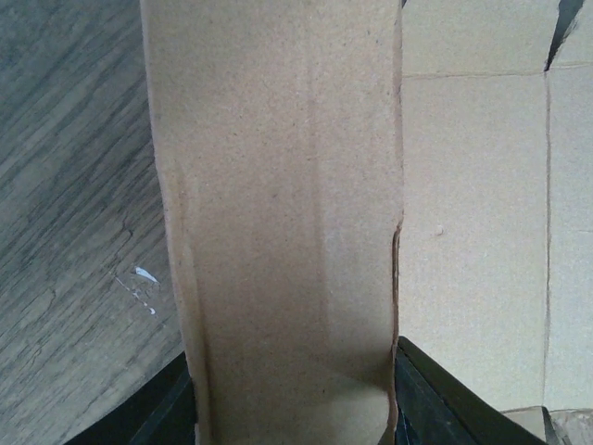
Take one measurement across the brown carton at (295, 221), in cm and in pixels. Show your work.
Physical size ≈ 4.4 cm
Endpoints: (166, 223), (400, 220)
Size in the image = √((400 − 166)² + (223 − 220)²) = 234 px
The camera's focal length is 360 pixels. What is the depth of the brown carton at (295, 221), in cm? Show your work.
Depth = focal length × physical size ÷ size in the image = 360 × 4.4 ÷ 234 = 6.8 cm
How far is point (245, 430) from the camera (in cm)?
7.5
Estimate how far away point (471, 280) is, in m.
0.170
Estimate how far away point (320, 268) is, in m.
0.070
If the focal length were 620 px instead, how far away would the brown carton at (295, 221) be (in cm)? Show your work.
Depth = focal length × physical size ÷ size in the image = 620 × 4.4 ÷ 234 = 11.7 cm
